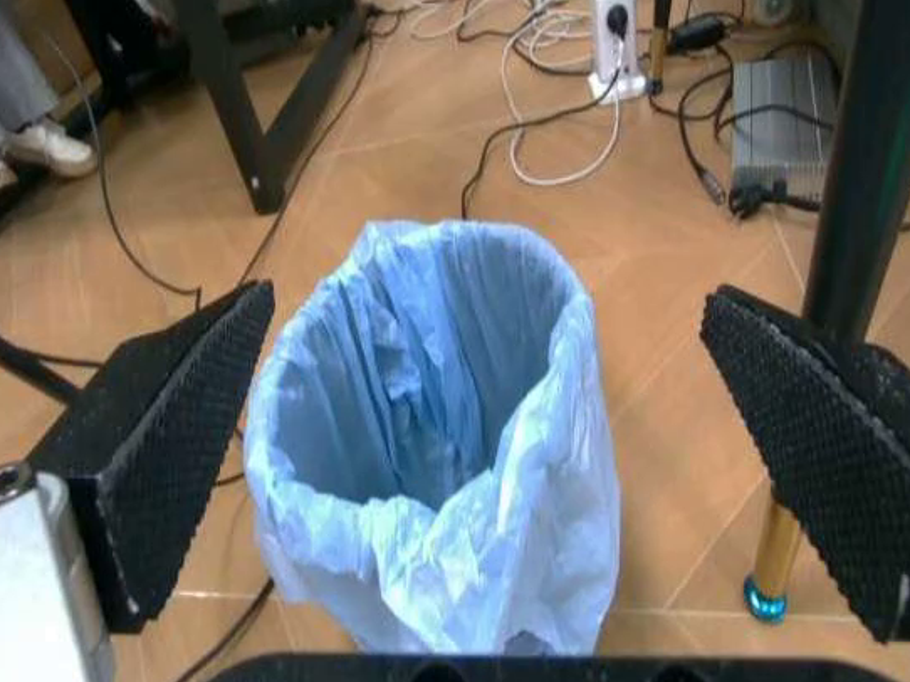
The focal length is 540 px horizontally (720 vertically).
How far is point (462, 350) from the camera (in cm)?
47.7
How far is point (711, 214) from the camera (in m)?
0.77
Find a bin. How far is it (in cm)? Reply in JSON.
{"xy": [439, 442], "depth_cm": 52.3}
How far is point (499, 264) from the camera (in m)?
0.43
